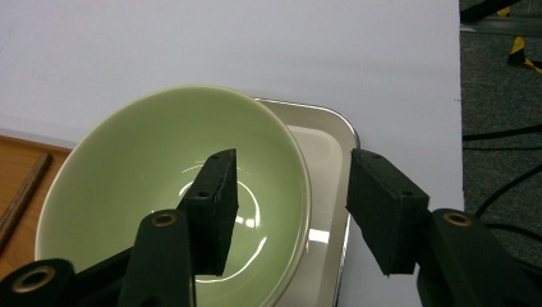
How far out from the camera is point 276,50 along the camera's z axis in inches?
9.28

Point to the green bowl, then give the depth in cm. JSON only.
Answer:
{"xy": [128, 166], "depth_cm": 15.5}

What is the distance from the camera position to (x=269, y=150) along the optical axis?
0.144 metres

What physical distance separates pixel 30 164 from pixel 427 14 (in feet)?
1.129

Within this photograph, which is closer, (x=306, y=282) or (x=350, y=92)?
(x=306, y=282)

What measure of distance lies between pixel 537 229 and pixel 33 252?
3.251 ft

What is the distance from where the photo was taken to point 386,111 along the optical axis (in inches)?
7.73

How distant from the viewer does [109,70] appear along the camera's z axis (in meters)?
0.255

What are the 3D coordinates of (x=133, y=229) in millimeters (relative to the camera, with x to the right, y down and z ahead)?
(-78, 44, 158)

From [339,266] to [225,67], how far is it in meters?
0.177

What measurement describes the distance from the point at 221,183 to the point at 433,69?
19.9 cm

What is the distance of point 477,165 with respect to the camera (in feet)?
2.588

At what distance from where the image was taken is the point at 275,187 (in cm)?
15.4

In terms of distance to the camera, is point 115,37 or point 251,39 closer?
point 251,39

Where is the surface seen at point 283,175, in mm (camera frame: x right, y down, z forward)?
(6, 11, 140)

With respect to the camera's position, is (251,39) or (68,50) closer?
(251,39)

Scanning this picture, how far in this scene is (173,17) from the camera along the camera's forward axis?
27.5cm

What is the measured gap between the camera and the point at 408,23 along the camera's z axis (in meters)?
0.229
